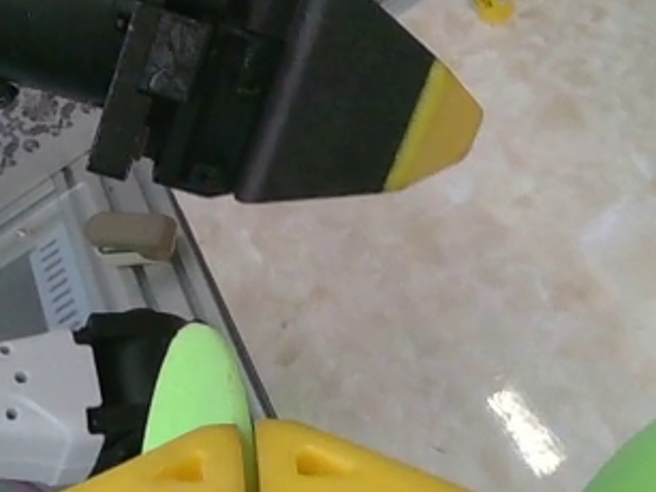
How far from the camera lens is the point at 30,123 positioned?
0.67 meters

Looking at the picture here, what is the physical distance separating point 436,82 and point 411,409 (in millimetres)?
338

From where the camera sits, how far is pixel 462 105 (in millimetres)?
220

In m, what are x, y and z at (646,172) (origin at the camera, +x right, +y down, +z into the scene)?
(0.193, -0.046, 0.534)

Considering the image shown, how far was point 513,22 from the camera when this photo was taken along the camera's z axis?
623 mm

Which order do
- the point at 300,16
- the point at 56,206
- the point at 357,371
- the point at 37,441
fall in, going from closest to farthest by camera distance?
1. the point at 300,16
2. the point at 37,441
3. the point at 357,371
4. the point at 56,206

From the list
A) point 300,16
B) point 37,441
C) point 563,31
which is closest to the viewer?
point 300,16

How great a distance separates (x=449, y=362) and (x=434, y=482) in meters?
0.45

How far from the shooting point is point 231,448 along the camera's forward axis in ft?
0.28

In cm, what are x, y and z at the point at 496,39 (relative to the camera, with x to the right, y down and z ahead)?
(12.4, -15.2, 62.1)

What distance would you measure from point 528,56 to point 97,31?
18.09 inches

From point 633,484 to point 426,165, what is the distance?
9.9cm

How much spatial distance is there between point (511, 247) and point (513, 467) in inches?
5.25

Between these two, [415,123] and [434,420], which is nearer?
[415,123]

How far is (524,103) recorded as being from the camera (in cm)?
58.7

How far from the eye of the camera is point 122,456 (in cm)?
40.5

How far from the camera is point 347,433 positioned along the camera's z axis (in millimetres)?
522

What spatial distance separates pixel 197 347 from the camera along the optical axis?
117mm

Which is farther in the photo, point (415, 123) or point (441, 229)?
point (441, 229)

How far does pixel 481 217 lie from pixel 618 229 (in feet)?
0.27

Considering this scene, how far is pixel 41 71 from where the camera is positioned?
0.672 ft

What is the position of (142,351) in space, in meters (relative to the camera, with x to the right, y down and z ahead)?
(-0.093, 0.053, 0.423)

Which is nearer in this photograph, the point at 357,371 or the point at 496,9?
the point at 357,371
